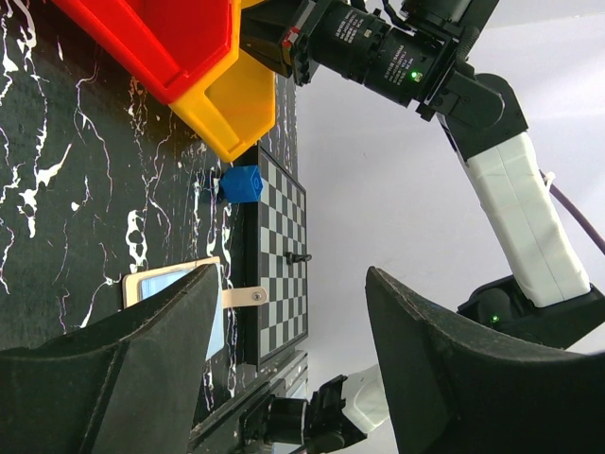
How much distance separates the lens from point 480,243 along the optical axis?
2.500 ft

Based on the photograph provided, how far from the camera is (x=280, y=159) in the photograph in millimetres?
719

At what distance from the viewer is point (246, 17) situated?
34.6 centimetres

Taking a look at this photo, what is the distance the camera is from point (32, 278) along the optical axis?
20.1 cm

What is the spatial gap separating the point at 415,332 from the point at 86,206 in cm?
22.9

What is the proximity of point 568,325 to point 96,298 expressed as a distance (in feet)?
1.367

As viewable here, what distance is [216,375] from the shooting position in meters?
0.414

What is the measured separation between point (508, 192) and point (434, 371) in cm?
32.1

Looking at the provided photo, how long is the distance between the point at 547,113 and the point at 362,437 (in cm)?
73.0

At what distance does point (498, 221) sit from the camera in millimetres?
353

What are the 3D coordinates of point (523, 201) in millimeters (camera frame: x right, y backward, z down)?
(213, -342, -26)

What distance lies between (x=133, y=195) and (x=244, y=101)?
18.3cm

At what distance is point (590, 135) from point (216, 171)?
753 millimetres

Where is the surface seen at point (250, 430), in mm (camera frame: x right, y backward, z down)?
(-60, -493, 269)

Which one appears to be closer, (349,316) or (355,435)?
(355,435)

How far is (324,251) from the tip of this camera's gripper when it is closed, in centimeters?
69.9

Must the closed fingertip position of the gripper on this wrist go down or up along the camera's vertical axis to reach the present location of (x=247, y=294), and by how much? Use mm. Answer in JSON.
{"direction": "down", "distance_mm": 58}

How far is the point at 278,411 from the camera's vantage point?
1.775 ft

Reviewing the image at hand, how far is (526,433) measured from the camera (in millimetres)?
53

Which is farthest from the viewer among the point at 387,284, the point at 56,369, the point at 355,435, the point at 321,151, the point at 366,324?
the point at 321,151

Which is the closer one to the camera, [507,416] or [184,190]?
[507,416]

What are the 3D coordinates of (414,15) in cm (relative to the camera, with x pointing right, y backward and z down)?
(10.0, -30.9, -18.1)

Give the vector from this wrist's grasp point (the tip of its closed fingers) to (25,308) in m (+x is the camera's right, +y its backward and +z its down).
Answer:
(-0.143, -0.047, 0.024)

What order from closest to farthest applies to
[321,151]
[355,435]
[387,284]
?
[387,284] < [355,435] < [321,151]

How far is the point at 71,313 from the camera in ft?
0.740

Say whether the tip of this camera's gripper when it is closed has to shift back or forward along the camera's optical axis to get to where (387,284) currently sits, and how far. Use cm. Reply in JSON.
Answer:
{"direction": "back", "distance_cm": 3.0}

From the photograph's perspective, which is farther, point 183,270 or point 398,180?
point 398,180
